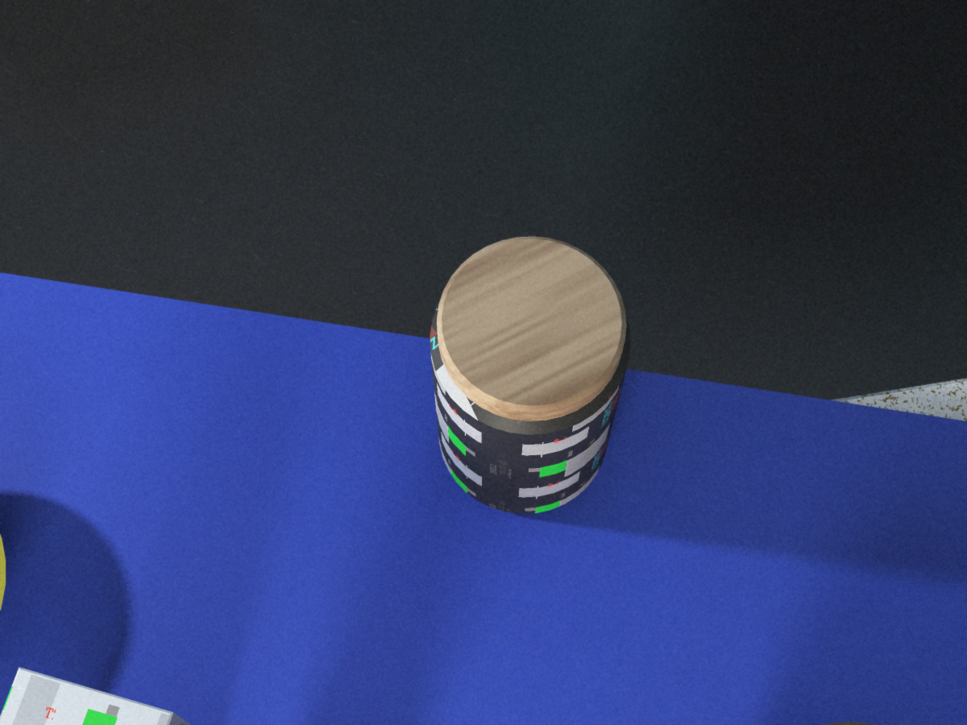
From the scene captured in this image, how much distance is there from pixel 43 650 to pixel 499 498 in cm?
22.0

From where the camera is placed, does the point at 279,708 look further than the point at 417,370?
No

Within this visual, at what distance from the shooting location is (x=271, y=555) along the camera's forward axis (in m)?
0.71

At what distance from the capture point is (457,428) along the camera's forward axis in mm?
637

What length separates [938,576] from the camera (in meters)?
0.71

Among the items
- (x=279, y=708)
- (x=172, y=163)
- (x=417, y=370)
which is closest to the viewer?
(x=279, y=708)

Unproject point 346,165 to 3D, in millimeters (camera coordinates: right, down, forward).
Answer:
(-146, -209, 1613)

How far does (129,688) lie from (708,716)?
0.863 ft

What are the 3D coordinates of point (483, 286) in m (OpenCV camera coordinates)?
(0.000, -0.030, 0.602)

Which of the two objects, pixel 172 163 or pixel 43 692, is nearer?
pixel 43 692

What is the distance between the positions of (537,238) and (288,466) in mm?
193

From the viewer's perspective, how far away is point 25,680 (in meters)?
0.58

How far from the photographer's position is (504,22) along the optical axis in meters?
1.68

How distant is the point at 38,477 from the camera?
2.386 ft

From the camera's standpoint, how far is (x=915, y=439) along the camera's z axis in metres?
0.73

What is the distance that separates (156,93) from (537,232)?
44.2 cm

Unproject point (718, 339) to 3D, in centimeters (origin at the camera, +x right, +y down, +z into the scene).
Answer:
(23.8, -2.3, 154.3)

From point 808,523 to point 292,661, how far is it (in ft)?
0.82

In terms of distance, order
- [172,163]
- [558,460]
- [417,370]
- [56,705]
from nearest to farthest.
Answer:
[56,705] < [558,460] < [417,370] < [172,163]

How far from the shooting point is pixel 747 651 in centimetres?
69.8

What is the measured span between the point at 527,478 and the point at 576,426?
0.06m

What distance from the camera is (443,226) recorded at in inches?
62.52

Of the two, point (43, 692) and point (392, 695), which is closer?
point (43, 692)
